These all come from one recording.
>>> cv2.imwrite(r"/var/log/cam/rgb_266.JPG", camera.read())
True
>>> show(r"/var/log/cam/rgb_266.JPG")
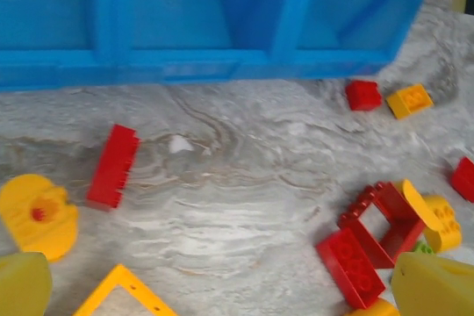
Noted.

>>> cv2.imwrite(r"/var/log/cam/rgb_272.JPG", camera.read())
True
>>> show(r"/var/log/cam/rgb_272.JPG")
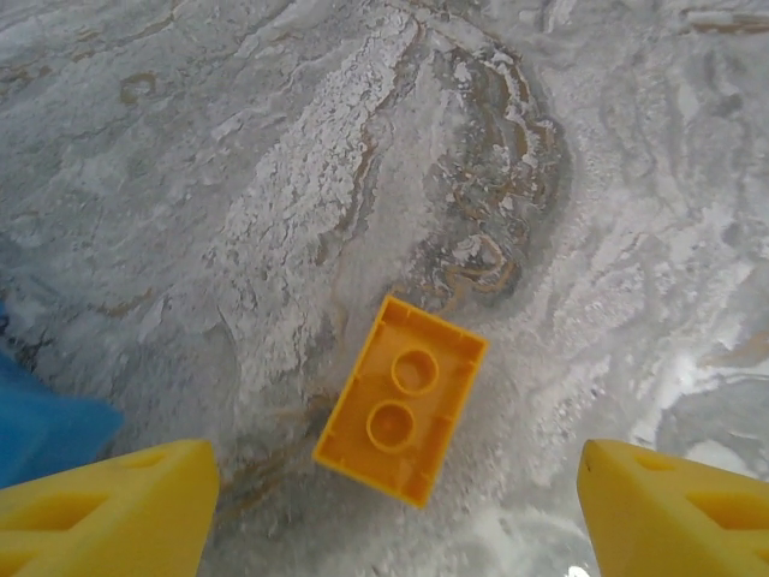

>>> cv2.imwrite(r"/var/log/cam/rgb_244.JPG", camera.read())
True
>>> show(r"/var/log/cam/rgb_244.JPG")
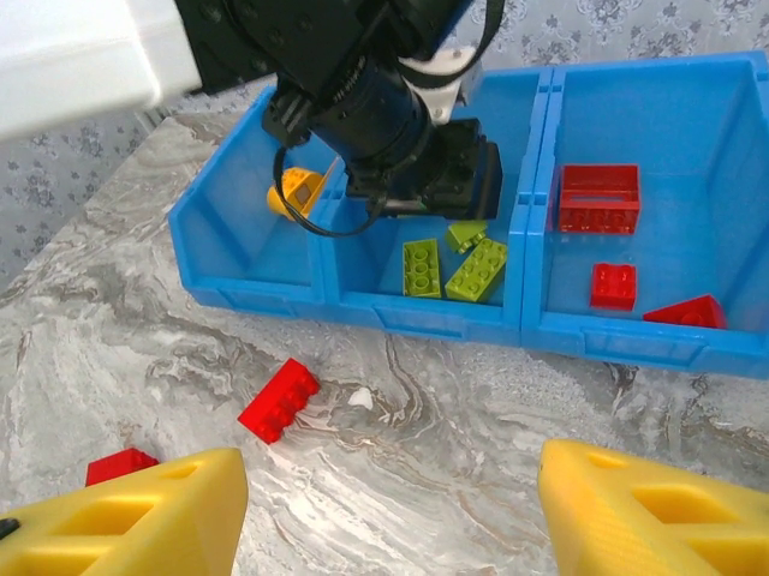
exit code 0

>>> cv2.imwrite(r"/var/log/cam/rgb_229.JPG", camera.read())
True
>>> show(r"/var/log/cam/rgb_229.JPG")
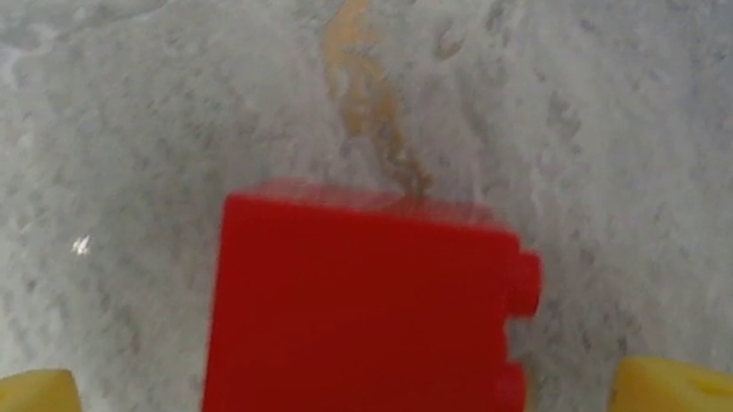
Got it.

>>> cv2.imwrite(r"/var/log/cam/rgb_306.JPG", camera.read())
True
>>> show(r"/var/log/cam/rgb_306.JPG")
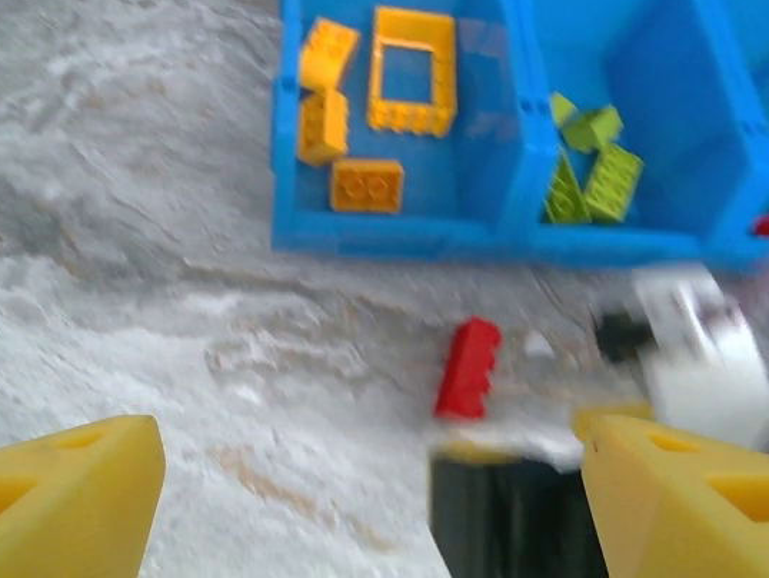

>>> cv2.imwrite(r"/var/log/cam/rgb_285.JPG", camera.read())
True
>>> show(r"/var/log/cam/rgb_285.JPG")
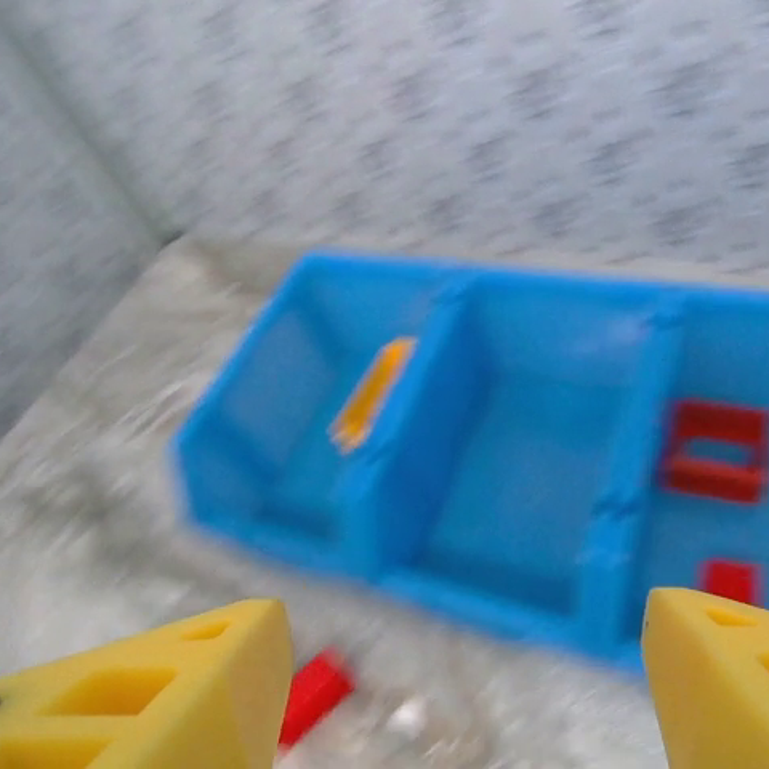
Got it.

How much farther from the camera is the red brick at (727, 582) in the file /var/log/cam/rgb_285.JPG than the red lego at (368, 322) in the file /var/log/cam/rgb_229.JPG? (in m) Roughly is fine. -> 0.30 metres
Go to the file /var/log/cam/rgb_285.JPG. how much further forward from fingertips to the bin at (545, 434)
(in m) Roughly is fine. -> 0.37 metres
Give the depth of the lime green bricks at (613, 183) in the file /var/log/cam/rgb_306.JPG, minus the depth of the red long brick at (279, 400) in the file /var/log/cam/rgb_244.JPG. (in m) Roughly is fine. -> 0.07 metres
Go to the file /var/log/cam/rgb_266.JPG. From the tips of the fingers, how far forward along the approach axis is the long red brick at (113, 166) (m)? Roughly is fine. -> 0.16 metres
